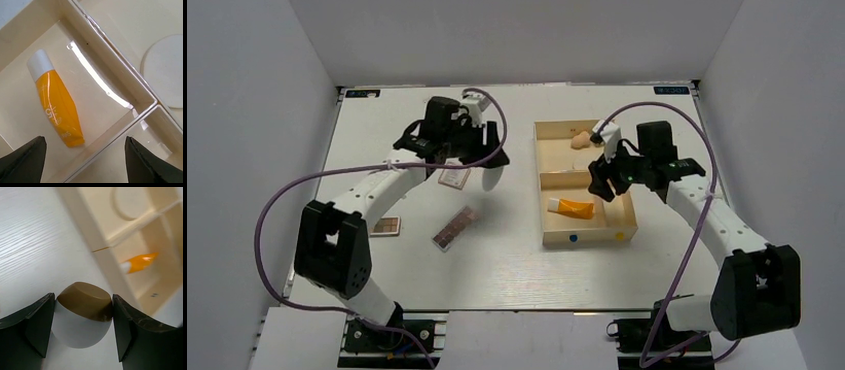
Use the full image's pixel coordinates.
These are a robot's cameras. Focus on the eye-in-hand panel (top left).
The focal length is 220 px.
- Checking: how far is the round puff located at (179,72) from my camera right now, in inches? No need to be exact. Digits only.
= 10
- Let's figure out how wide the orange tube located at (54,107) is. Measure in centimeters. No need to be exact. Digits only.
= 3
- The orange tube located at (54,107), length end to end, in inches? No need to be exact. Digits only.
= 4
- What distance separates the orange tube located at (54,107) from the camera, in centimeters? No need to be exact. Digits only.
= 24
